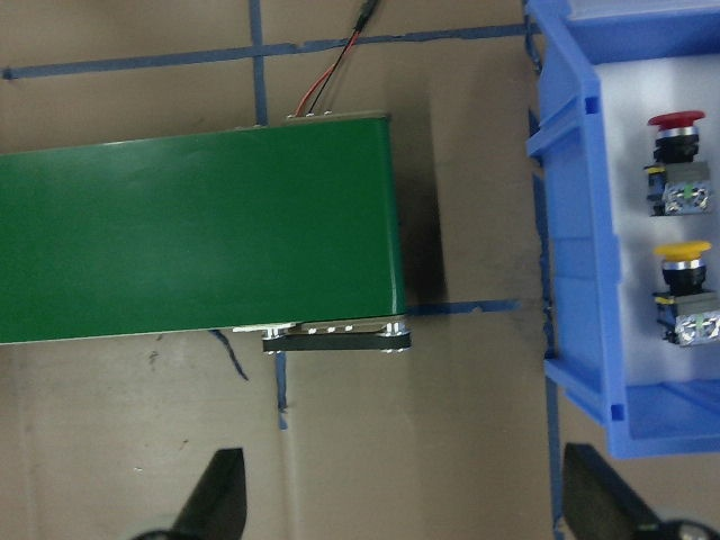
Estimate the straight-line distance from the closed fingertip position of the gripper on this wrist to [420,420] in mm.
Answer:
322

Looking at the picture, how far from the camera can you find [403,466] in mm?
472

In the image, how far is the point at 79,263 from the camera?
41.0cm

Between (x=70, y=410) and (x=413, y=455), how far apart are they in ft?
1.056

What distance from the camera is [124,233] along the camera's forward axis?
16.05 inches

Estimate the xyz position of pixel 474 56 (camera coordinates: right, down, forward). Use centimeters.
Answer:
(9.7, -18.6, 45.5)

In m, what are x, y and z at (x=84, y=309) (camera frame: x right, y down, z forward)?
(-0.217, 0.031, 0.409)

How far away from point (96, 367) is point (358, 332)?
0.859 feet

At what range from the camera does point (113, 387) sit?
1.594 ft

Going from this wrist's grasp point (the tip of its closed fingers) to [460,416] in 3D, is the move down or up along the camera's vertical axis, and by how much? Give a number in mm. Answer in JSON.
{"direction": "down", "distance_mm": 73}

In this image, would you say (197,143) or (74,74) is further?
(74,74)

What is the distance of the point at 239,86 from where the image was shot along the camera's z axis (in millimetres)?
469

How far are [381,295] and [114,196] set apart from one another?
0.222m

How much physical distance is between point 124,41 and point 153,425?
35.3 cm

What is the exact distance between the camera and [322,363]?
473mm

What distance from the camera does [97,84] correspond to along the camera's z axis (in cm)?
47.7

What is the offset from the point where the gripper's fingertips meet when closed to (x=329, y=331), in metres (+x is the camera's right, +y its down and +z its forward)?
(-0.038, -0.010, 0.248)

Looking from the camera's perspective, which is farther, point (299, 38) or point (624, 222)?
point (299, 38)

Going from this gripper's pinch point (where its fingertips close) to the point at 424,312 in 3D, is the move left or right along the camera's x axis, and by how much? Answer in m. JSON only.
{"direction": "right", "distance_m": 0.044}

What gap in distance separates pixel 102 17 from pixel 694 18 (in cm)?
49.2

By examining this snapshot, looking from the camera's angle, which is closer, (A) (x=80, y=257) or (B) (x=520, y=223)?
(A) (x=80, y=257)

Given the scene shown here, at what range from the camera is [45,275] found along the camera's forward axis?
1.351 ft

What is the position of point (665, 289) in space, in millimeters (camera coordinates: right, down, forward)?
(245, 16, 422)

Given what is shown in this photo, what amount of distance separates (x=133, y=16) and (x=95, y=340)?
0.299 meters

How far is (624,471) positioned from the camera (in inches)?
18.13
